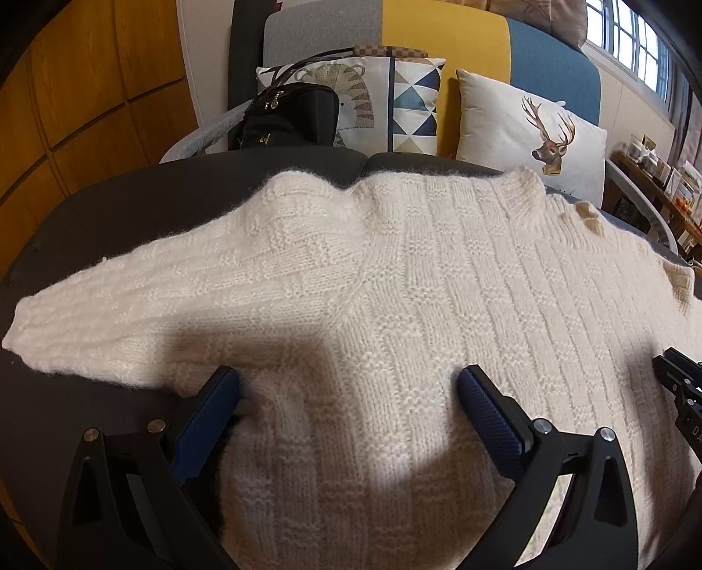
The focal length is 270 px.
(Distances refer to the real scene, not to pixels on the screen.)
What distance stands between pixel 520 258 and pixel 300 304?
5.59 inches

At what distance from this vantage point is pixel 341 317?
12.5 centimetres

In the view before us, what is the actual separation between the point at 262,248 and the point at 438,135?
0.691m

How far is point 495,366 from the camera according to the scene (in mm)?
107

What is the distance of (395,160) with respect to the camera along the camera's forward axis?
0.845 feet

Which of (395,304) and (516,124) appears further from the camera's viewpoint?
(516,124)

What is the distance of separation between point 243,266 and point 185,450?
0.103 metres

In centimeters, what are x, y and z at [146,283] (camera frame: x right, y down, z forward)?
(-13.1, -0.6, 14.2)

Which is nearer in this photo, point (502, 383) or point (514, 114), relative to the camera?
point (502, 383)

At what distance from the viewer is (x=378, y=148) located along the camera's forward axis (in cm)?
59.3

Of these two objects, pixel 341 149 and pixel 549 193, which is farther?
pixel 341 149

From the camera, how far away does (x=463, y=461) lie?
82 mm

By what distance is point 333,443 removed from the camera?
90mm

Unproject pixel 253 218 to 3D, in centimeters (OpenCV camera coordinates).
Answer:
(-5.5, -4.5, 15.1)

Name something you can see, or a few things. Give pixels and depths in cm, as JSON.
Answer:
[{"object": "black handbag", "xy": [290, 119], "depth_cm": 50.4}, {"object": "dark grey seat", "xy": [132, 193], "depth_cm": 26.4}, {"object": "cream knitted sweater", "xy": [439, 272], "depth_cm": 14.3}]

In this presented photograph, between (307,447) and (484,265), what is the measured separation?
0.135 metres

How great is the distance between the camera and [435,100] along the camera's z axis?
1.695ft

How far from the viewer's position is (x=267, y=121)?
537 millimetres
